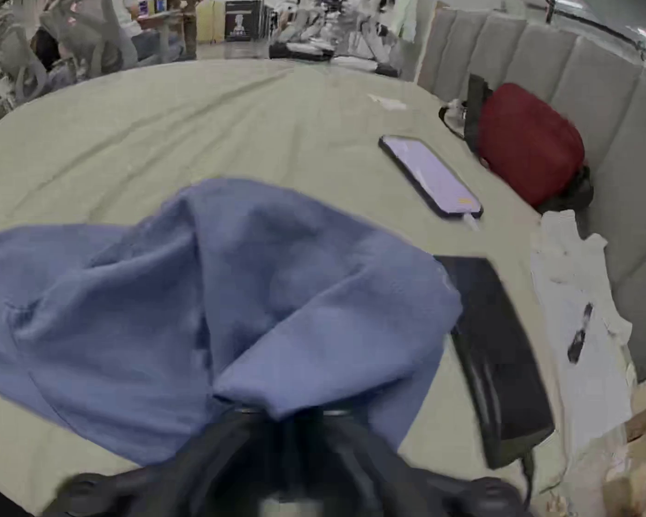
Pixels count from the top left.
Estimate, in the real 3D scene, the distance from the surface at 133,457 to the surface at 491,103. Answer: The distance is about 0.625 m.
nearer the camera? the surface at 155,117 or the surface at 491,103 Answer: It looks like the surface at 155,117 is nearer.
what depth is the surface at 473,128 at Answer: It's roughly 0.383 m from the lens.
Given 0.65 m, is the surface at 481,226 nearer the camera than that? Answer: yes
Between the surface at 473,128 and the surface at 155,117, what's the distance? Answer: Around 0.523 m.
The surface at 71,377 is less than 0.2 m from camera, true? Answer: yes
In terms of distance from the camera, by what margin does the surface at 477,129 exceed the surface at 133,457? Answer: My estimate is 0.304 m.
